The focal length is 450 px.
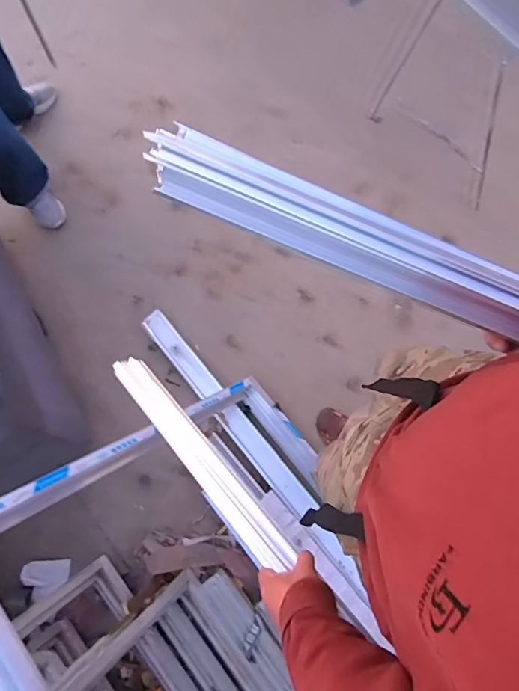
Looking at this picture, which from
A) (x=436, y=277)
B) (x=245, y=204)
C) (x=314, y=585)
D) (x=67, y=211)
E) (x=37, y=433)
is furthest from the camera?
(x=67, y=211)

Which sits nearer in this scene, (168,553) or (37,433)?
(37,433)

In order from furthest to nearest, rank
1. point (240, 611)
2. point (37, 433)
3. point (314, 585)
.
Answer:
point (240, 611) → point (37, 433) → point (314, 585)

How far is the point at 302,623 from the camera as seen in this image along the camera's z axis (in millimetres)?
488

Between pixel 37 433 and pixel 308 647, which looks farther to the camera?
pixel 37 433

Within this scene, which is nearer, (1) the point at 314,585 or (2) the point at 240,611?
(1) the point at 314,585

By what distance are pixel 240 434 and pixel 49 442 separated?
51.3cm

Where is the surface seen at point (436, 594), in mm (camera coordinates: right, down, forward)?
(91, 127, 226)

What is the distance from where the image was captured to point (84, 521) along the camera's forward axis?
4.436 ft

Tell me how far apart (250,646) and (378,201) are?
1.430 metres

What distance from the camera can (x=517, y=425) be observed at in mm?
283

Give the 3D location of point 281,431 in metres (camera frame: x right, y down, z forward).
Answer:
(0.072, 0.256, 1.329)

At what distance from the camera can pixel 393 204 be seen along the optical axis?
60.43 inches

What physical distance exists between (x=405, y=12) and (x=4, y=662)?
6.501 ft

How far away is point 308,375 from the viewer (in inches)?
55.54

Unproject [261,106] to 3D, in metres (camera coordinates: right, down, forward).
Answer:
(0.018, -0.905, 1.688)

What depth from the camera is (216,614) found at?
4.055ft

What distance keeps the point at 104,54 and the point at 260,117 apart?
2.225ft

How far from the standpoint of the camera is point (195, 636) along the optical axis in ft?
4.066

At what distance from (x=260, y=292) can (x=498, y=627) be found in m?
1.350

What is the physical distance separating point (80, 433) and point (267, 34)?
1.641 metres

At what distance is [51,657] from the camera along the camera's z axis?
1121 millimetres

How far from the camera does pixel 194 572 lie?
1256 millimetres
